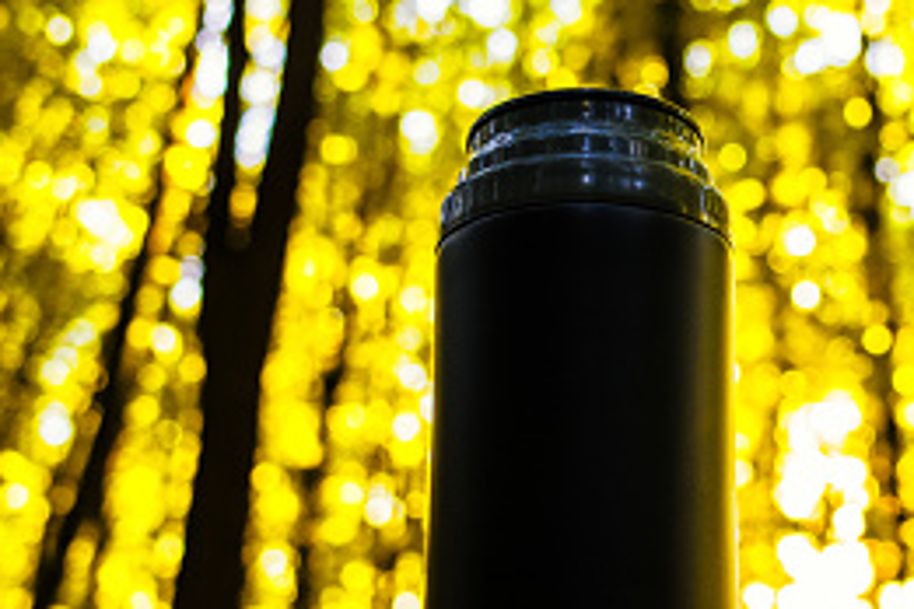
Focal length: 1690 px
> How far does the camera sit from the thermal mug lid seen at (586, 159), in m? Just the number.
0.397
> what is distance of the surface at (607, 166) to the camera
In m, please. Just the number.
0.396
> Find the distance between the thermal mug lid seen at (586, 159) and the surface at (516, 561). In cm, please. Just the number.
9.4
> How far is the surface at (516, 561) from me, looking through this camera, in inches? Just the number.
14.7
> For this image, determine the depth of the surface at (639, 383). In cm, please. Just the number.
38.2
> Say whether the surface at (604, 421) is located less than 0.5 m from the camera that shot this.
Yes.
